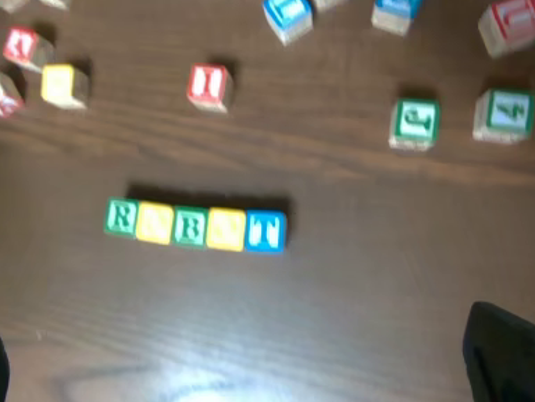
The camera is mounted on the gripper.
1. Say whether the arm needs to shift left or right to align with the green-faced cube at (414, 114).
Right
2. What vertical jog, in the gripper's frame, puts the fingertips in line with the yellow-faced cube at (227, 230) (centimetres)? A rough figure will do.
Down 11 cm
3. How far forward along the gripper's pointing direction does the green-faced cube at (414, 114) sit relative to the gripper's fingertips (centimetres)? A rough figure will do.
26 cm
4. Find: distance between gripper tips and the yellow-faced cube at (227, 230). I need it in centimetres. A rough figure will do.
27 cm
